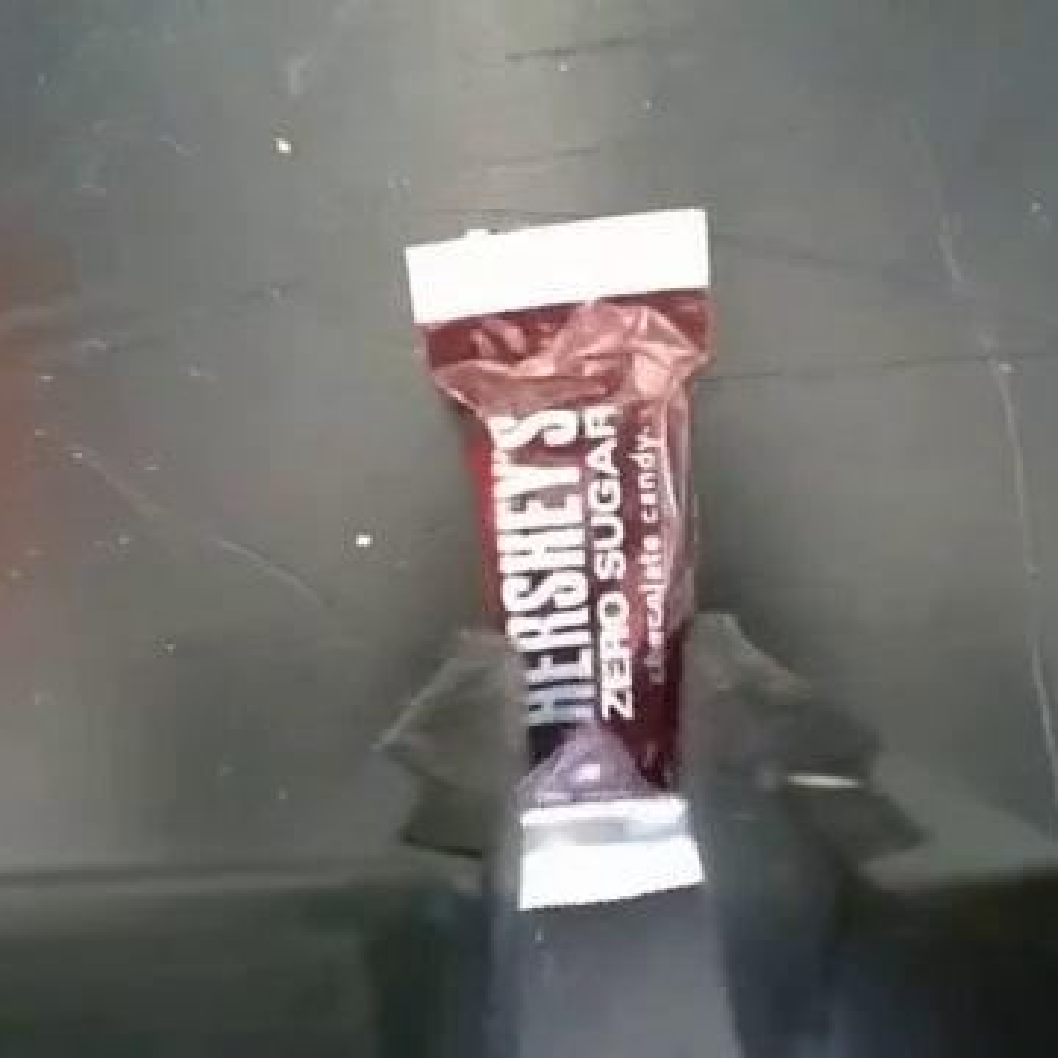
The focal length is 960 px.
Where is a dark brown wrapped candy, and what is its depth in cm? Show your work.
Position in the image: (580, 512)
Opposite edges: (555, 226), (630, 898)
Apparent size = √((630 − 555)² + (898 − 226)²) = 676 px
Real size ≈ 7.0 cm
Depth = focal length × real size / apparent size = 960 × 7.0 / 676 = 9.9 cm
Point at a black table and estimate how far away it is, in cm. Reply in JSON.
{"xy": [7, 589], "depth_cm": 10.7}
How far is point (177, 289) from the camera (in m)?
0.10
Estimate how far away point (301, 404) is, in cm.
10.5
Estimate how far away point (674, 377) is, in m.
0.10
